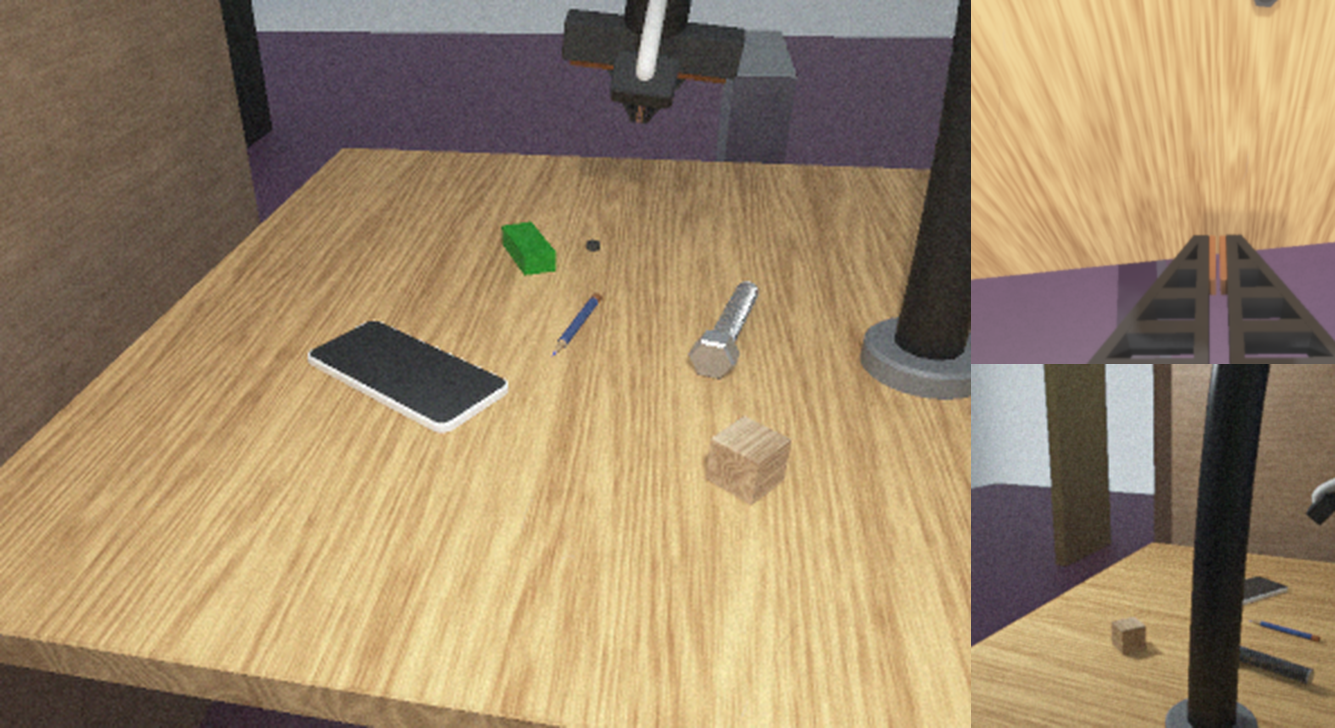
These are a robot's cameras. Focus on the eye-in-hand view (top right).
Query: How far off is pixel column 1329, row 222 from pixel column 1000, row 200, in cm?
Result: around 27.4 cm
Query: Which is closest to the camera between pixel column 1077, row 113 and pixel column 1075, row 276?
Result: pixel column 1077, row 113
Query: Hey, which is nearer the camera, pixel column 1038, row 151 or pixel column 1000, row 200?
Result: pixel column 1038, row 151
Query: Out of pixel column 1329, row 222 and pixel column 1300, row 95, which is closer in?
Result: pixel column 1300, row 95
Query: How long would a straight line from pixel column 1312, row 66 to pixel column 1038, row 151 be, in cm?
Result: around 17.8 cm
